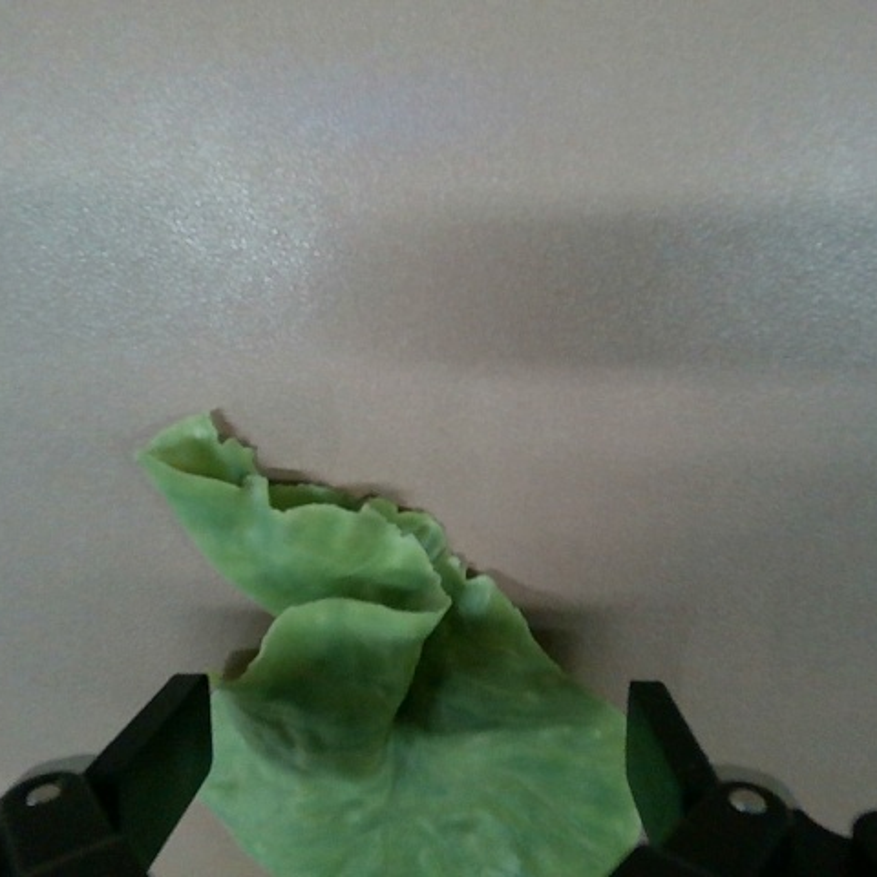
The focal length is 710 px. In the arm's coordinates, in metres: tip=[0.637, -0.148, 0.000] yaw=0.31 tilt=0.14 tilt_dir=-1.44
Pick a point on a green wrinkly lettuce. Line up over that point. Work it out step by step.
Green wrinkly lettuce: pixel (404, 713)
Going straight down, the gripper lands at: (419, 714)
Error right in the picture ≈ -0.003 m
Error up in the picture ≈ 0.004 m
Picture right, in the arm's axes = (cos(yaw), sin(yaw)) = (cos(0.31), sin(0.31)) = (0.952, 0.305)
Picture up, in the arm's axes = (-sin(yaw), cos(yaw)) = (-0.305, 0.952)
Move = error right * picture right + error up * picture up = -0.003 * (0.952, 0.305) + 0.004 * (-0.305, 0.952) = (-0.004, 0.003) m
New position = tip + move = (0.637, -0.148) + (-0.004, 0.003) = (0.633, -0.145) m
Length of the move = sqrt((-0.004)^2 + 0.003^2) = 0.005 m
Lined up to begin with (within 0.02 m)? 0.005 < 0.02, so yes
